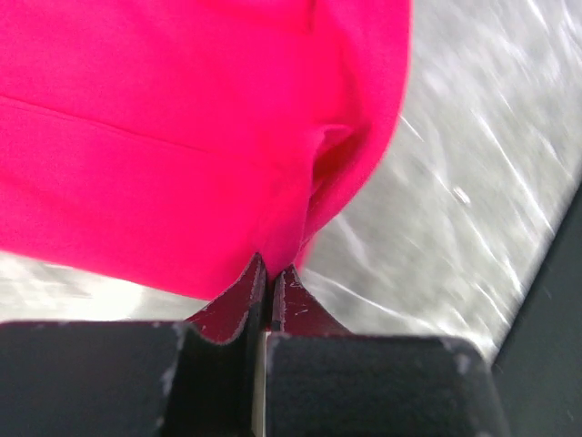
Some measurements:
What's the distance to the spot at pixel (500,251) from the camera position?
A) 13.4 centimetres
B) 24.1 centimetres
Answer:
B) 24.1 centimetres
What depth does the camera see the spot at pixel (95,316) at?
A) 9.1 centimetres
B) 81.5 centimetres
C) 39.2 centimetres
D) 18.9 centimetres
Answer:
D) 18.9 centimetres
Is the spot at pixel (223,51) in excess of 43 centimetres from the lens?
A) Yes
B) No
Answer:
B) No
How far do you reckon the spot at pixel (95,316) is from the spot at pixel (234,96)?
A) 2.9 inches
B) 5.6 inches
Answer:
B) 5.6 inches
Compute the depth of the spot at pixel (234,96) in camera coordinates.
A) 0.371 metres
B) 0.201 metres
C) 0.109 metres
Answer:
B) 0.201 metres
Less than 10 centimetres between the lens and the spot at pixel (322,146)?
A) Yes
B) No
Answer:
B) No
